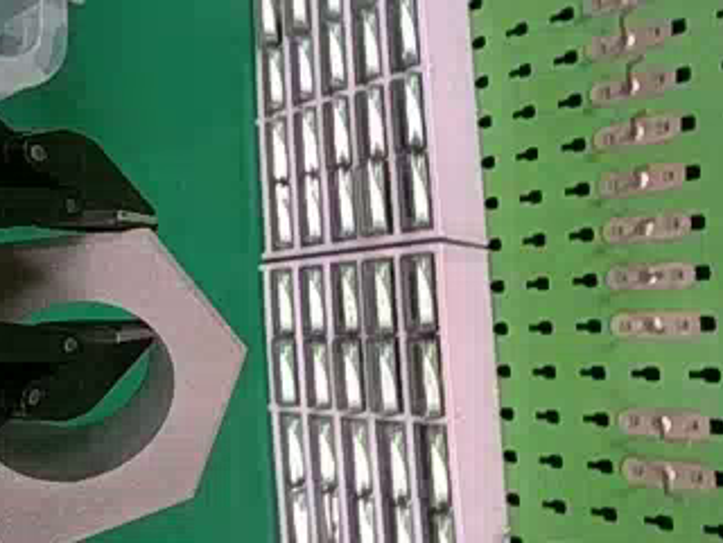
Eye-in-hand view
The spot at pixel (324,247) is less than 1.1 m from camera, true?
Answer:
yes
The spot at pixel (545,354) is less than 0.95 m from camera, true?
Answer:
yes
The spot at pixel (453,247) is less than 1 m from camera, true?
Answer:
yes
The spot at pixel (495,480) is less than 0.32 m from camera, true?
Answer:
no
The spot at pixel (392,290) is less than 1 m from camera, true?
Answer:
yes
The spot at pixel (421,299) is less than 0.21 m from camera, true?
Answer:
no
